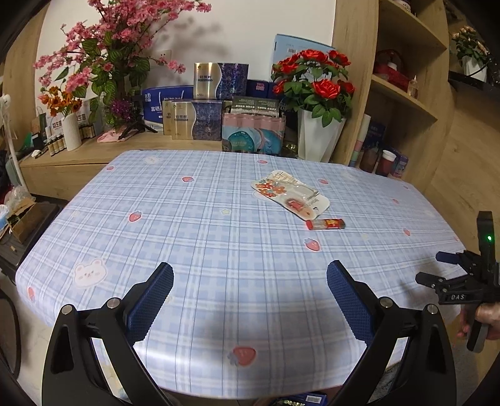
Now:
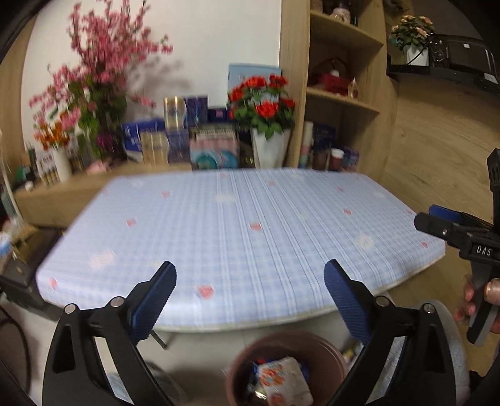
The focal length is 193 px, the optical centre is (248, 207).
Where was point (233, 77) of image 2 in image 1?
[279, 49]
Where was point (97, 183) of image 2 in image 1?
[107, 154]
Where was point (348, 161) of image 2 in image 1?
[396, 166]
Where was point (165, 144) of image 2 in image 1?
[191, 115]
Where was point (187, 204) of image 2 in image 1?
[216, 198]
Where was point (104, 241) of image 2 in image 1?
[95, 243]
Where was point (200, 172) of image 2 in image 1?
[233, 154]
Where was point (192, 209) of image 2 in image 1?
[224, 206]
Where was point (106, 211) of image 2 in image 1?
[106, 195]
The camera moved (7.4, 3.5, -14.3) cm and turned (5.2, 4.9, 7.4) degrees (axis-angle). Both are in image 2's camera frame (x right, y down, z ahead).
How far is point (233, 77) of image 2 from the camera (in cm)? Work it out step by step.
Same point in image 1: (279, 49)
Lens distortion: too large to triangulate
Depth by eye ~ 80.3 cm
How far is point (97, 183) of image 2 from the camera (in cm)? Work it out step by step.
Same point in image 1: (107, 154)
Lens distortion: too large to triangulate
Depth by eye ~ 71.7 cm
